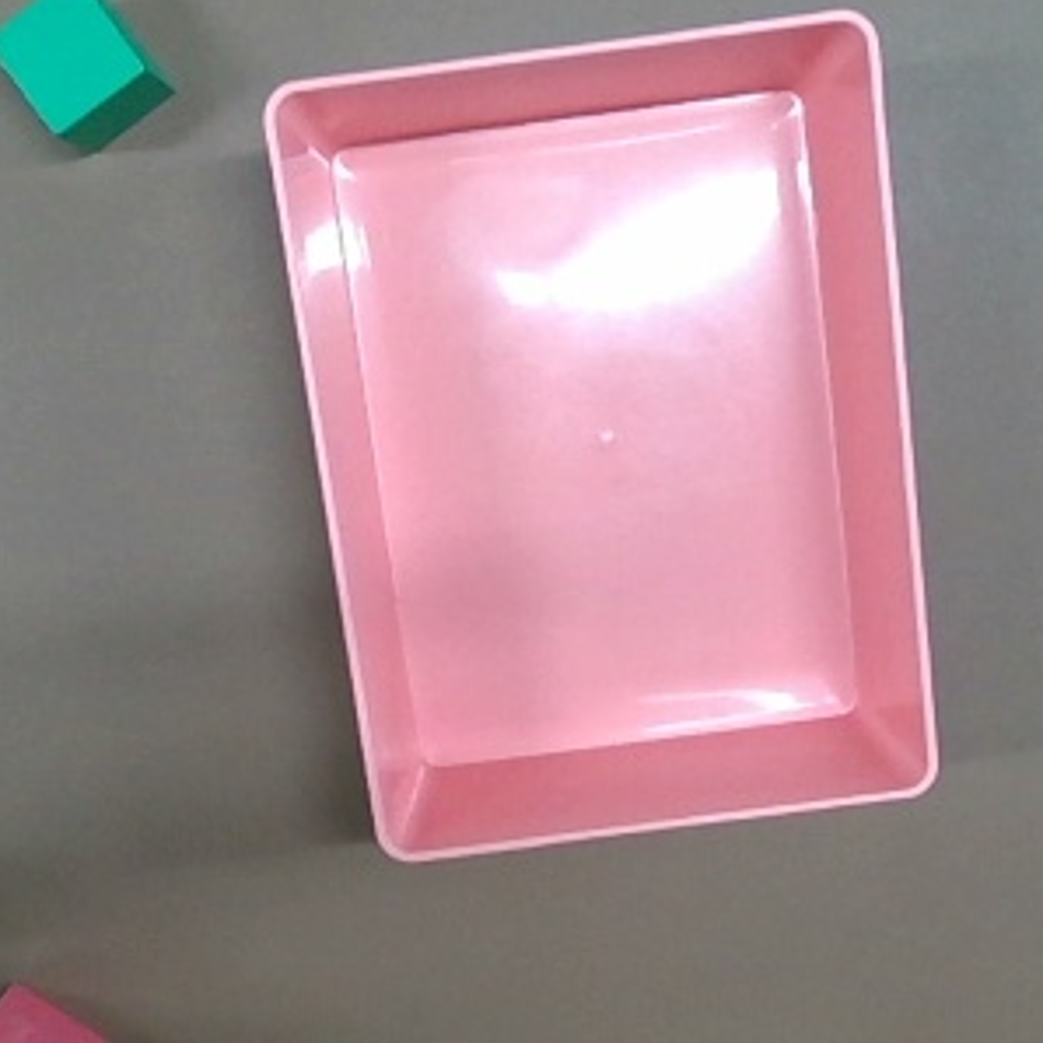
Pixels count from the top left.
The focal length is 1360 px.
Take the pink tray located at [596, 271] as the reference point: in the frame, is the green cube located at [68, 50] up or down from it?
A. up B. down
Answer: A. up
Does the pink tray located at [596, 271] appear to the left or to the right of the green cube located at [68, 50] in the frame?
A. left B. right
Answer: B. right
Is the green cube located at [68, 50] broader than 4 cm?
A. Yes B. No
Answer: A. Yes
